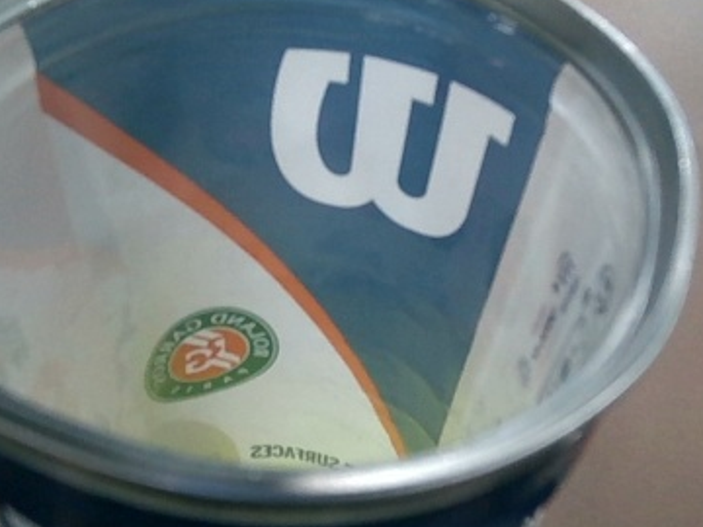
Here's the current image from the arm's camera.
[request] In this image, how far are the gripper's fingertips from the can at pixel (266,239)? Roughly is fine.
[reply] 0.06 m
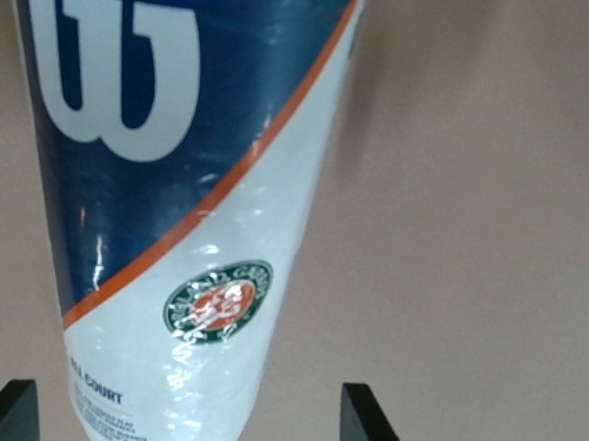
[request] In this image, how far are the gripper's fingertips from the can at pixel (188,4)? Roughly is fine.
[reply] 0.13 m
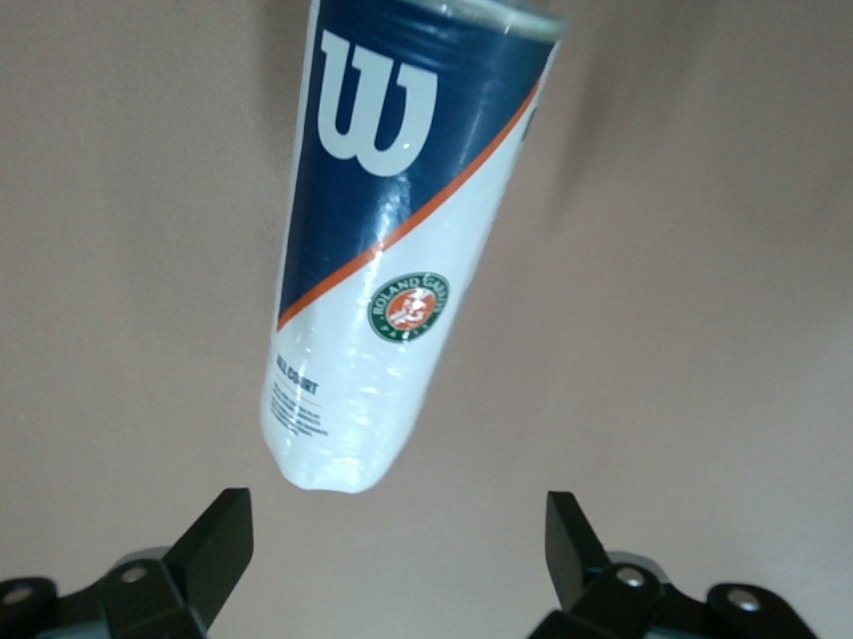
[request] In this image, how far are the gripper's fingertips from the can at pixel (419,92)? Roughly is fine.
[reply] 0.13 m
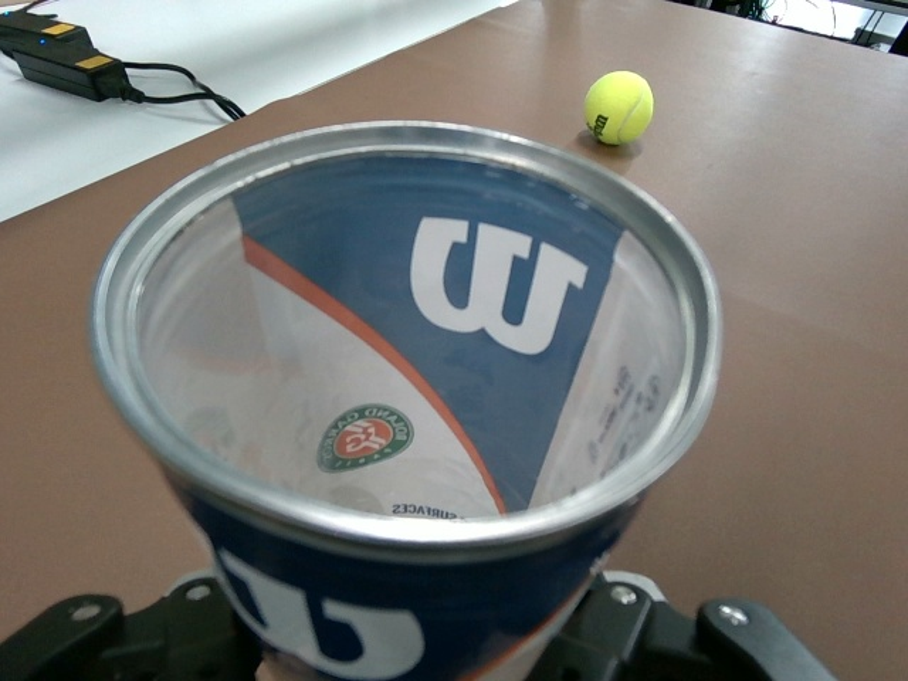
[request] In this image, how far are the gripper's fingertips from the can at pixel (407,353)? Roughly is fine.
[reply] 0.07 m
